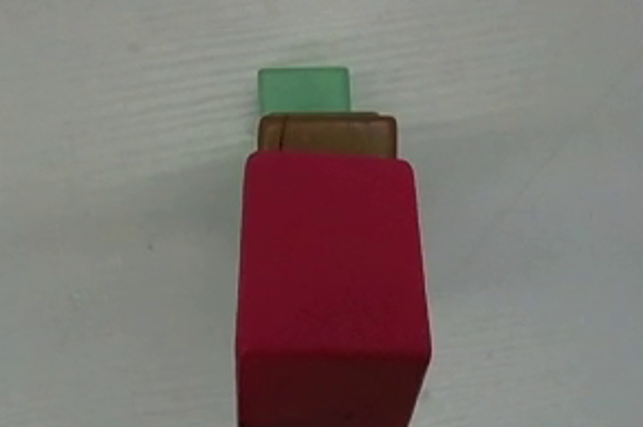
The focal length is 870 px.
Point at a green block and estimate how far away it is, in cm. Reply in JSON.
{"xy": [302, 86], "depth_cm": 28.2}
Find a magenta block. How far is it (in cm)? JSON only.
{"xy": [331, 313], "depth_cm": 13.5}
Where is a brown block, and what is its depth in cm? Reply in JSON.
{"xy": [329, 133], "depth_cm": 18.3}
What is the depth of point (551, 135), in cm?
32.5
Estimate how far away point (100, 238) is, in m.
0.307
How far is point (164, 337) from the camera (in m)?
0.317
